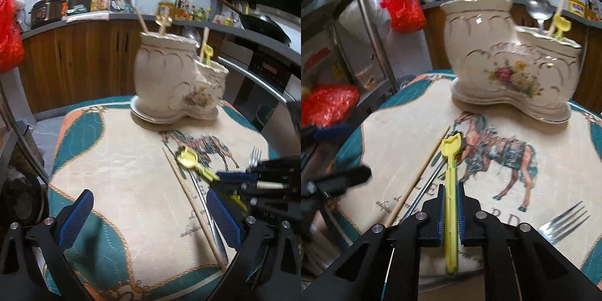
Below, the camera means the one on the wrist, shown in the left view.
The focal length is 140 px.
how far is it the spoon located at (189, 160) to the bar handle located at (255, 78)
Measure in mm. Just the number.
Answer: 460
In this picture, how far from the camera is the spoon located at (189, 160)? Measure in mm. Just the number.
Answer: 194
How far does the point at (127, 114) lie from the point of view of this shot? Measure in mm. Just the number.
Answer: 260
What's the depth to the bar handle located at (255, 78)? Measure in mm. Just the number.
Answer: 365
